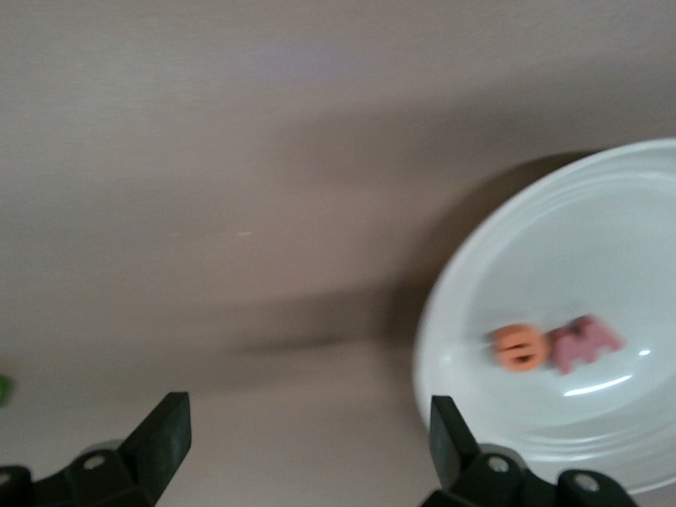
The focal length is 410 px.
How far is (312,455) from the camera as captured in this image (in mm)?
247

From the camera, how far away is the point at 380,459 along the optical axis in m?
0.249

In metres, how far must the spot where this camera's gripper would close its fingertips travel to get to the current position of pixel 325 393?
0.070

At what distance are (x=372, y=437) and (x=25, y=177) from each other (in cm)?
22.6

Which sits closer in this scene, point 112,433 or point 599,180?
point 599,180

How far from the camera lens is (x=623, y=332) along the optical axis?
8.51 inches

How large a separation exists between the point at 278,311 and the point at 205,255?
0.152 feet

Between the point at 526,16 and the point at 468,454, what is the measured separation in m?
0.169

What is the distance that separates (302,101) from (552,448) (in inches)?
9.30

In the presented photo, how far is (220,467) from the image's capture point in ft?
0.818

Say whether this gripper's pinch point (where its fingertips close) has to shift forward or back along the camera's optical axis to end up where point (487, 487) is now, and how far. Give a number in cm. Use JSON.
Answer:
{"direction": "back", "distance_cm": 6.8}

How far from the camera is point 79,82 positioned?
173 millimetres

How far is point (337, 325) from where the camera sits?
0.708 feet

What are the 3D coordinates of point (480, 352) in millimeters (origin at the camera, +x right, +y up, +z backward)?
(74, -52, -216)

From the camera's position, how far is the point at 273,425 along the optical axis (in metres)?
0.239

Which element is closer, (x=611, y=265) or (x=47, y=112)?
(x=47, y=112)

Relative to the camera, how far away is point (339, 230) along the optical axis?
0.198m

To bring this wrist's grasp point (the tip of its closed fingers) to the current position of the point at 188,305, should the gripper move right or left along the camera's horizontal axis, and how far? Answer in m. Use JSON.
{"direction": "left", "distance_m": 0.068}

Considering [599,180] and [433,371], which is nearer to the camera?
[599,180]

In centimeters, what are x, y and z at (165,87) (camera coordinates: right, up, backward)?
(-7.5, 7.2, -17.4)

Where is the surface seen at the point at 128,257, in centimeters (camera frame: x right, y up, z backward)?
(-10.5, -0.1, -20.1)

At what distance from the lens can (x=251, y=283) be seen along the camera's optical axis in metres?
0.207

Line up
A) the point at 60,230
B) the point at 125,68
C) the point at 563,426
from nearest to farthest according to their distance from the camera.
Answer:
1. the point at 125,68
2. the point at 60,230
3. the point at 563,426

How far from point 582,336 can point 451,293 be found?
8.0 cm

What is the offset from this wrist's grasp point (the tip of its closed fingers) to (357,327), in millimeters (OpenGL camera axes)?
(20, 21, -53)

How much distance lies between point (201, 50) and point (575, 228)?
0.187m

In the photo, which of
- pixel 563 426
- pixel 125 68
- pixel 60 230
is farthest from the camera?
pixel 563 426
